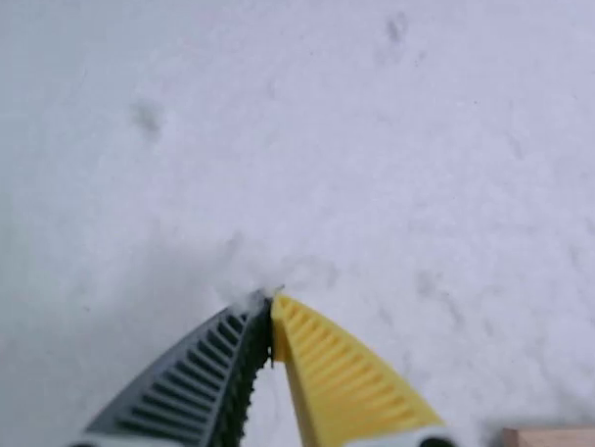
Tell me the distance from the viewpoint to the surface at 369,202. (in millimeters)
172

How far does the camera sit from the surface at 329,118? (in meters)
0.19

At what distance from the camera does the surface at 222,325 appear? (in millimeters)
112

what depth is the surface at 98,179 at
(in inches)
7

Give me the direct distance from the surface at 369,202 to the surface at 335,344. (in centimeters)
8

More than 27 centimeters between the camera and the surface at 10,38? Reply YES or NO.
NO.

